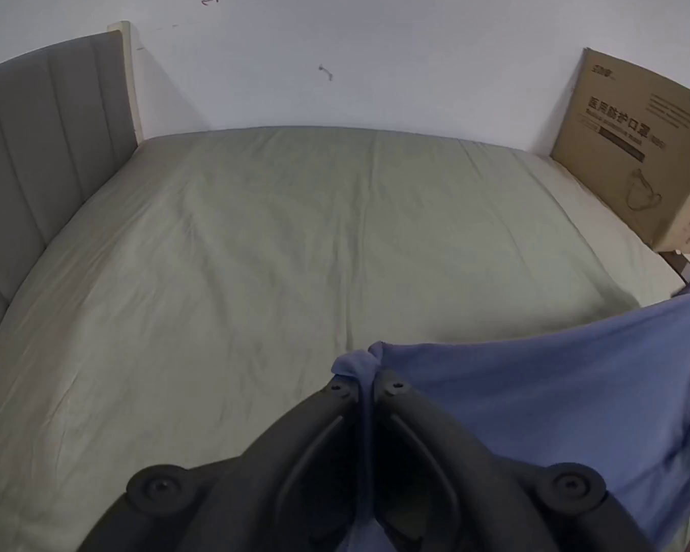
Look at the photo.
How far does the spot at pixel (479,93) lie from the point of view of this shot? around 73.9 cm
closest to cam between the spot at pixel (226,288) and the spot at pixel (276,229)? the spot at pixel (226,288)
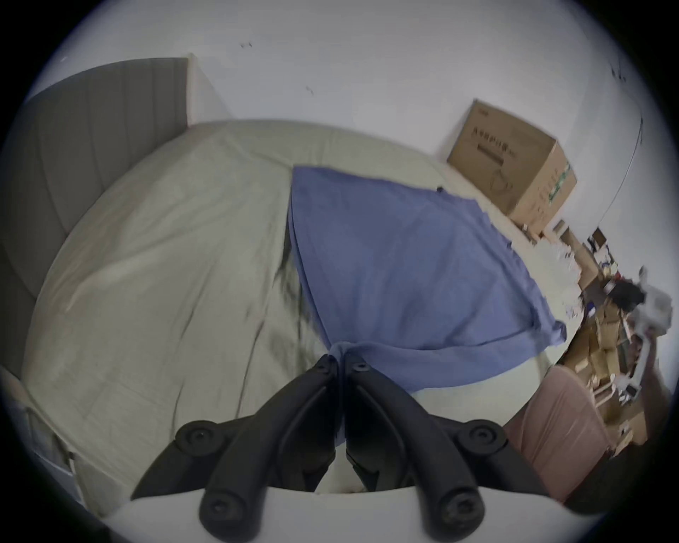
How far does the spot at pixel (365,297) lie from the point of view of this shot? around 22.3 cm
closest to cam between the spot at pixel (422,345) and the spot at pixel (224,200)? the spot at pixel (422,345)
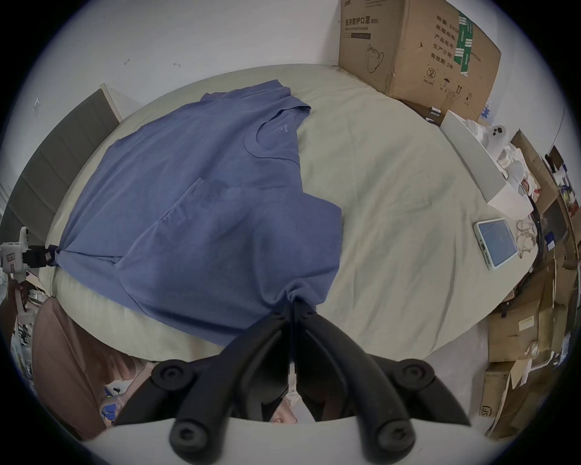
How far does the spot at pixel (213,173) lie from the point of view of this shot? around 19.6 cm
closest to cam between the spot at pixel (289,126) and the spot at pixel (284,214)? the spot at pixel (284,214)
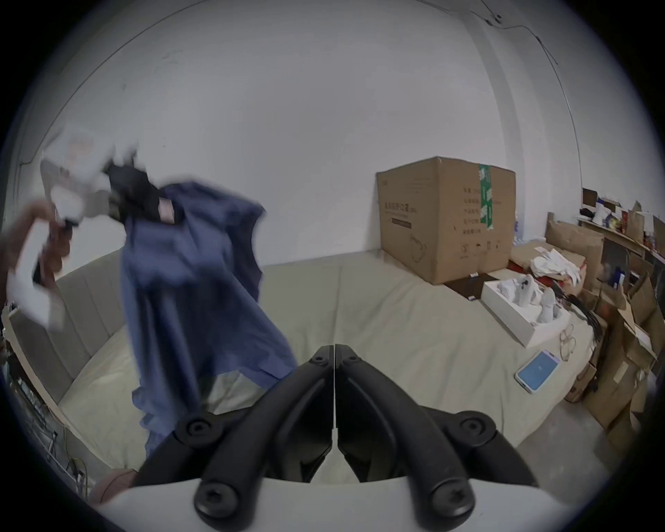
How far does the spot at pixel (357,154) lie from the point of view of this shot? around 106.5 cm
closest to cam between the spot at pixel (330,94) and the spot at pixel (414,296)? the spot at pixel (414,296)
